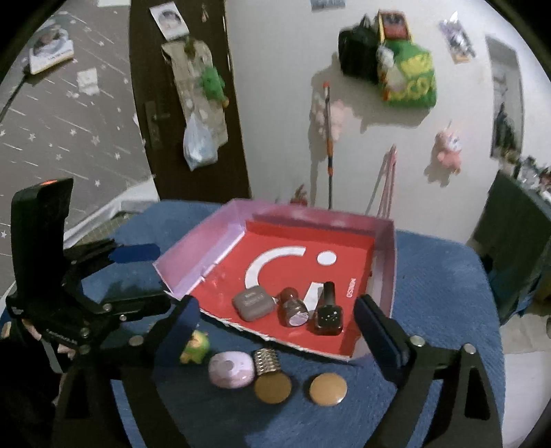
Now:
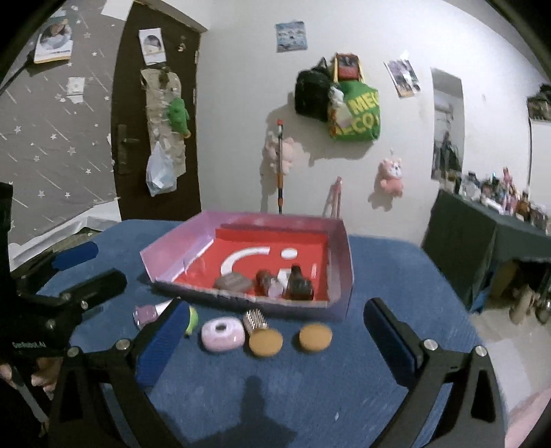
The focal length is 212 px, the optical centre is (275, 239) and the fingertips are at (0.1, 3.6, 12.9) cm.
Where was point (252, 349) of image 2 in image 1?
[256, 394]
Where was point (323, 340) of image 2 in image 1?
[335, 395]
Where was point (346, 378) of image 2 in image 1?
[347, 437]
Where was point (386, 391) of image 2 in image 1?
out of view
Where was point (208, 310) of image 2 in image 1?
[223, 332]
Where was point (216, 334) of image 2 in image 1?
[222, 371]
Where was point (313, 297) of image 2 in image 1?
[340, 332]
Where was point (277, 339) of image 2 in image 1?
[285, 387]
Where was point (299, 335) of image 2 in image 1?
[310, 385]
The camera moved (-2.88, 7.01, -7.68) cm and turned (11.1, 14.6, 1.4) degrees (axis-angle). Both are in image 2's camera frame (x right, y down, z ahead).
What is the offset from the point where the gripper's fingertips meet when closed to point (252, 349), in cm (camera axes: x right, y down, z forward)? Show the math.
In image 1: (256, 394)
Lens distortion: too large to triangulate
Depth by eye: about 20.7 cm
Right of the camera: about -2.6 cm
Down from the camera: about 12.1 cm
From the fingertips = (right, down, depth) - fingertips = (-2.6, 12.1, 20.7) - (0.1, 3.6, 12.9) = (-2.7, 8.5, 7.8) cm
Between the fingers? no
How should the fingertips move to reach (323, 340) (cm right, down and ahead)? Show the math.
In image 1: (335, 395)
Lens distortion: too large to triangulate
Depth by eye: about 21.4 cm
Right of the camera: about 5.3 cm
Down from the camera: about 11.4 cm
From the fingertips = (right, down, depth) - fingertips = (5.3, 11.4, 21.4) - (0.1, 3.6, 12.9) = (5.2, 7.8, 8.5) cm
Between the fingers? no
